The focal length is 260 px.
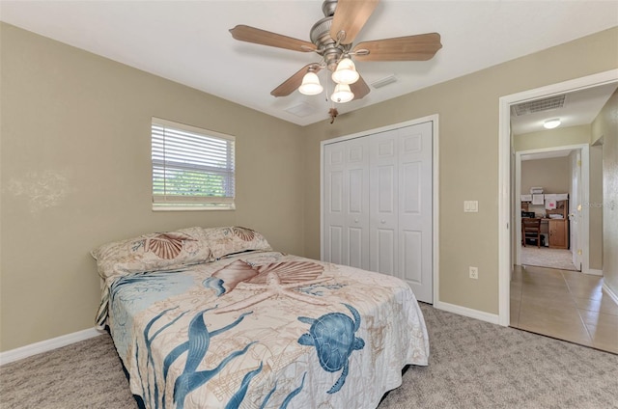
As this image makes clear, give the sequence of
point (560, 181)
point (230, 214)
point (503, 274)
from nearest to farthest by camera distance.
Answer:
point (503, 274) → point (230, 214) → point (560, 181)

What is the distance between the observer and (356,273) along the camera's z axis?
1890 millimetres

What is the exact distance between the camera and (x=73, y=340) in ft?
7.09

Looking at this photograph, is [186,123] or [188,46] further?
[186,123]

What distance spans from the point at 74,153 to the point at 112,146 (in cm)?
28

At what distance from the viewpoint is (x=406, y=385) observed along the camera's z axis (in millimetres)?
1617

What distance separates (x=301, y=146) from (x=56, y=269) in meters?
3.24

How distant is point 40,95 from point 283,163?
8.42 feet

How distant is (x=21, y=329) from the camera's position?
1.95 meters

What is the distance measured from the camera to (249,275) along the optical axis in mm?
1888

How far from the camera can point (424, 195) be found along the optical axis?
2943 mm

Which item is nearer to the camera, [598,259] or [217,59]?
[217,59]

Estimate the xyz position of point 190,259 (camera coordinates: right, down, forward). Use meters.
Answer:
(-1.04, 0.48, 2.27)

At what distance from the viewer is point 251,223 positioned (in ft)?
11.3

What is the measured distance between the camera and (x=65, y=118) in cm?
213

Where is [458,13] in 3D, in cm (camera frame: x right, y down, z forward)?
(104, -133, 180)

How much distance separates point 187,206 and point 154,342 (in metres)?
1.96

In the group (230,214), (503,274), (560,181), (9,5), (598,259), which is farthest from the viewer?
(560,181)

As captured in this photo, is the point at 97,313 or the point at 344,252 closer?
the point at 97,313

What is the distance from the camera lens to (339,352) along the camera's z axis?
1151 millimetres

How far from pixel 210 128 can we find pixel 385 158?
7.11ft

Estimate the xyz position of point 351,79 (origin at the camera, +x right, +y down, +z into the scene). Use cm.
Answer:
(25, -74, 151)

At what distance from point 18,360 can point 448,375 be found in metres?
3.08
